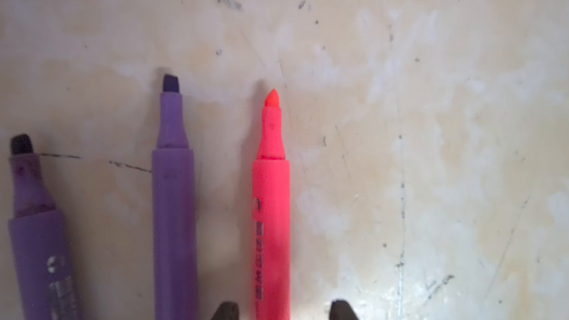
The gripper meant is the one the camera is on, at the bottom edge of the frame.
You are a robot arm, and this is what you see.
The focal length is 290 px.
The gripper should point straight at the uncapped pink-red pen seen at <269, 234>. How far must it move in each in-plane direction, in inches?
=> Slide 0.2 in to the left and 0.5 in up.
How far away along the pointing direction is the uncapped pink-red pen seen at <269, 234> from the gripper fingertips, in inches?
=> The uncapped pink-red pen seen at <269, 234>: 0.9 in.
